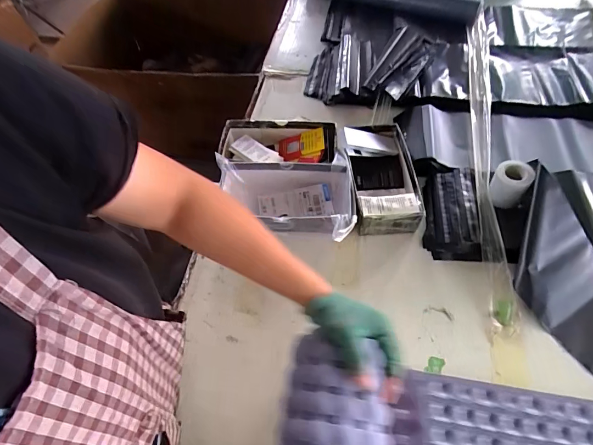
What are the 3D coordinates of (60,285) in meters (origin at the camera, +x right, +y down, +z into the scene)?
(-0.146, 0.039, 0.224)

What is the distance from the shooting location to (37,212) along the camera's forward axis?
0.208 m

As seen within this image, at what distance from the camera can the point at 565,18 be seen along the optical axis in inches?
32.15

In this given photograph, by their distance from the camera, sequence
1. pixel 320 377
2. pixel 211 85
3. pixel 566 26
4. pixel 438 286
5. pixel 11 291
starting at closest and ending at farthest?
pixel 11 291 → pixel 320 377 → pixel 438 286 → pixel 566 26 → pixel 211 85

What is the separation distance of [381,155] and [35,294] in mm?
564

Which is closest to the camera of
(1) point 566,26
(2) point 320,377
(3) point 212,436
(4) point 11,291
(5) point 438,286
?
(4) point 11,291

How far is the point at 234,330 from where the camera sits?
0.538 meters

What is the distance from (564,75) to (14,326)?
92.9 centimetres

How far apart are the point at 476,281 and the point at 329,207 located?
10.37 inches

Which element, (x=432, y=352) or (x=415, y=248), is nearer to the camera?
(x=432, y=352)

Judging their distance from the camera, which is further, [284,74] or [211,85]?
[211,85]

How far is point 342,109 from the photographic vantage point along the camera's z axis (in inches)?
31.13

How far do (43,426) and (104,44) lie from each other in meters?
1.333

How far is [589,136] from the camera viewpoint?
0.654 m

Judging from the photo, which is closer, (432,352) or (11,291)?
(11,291)

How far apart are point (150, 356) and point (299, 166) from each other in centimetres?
39.0

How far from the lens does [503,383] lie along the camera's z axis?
1.570ft

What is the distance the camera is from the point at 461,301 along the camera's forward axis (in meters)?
0.547

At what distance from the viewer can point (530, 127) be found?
0.672 m

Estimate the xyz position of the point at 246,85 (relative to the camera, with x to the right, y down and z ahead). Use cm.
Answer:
(-15.2, -41.2, 109.1)

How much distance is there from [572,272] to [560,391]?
6.70 inches

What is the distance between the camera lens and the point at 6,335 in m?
0.196

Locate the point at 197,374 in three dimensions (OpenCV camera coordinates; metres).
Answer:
(-0.140, 0.215, 0.510)
